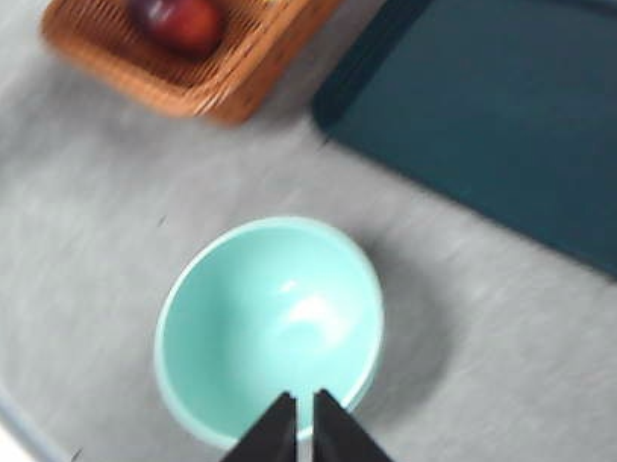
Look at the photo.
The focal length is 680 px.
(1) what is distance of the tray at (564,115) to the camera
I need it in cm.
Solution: Around 39.5 centimetres
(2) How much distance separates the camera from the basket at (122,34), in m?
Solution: Around 0.539 metres
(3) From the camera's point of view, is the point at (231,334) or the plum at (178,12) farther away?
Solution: The plum at (178,12)
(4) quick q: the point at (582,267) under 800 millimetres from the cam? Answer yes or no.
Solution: Yes
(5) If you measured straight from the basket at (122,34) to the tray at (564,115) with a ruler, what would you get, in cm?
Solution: Around 33.7 centimetres
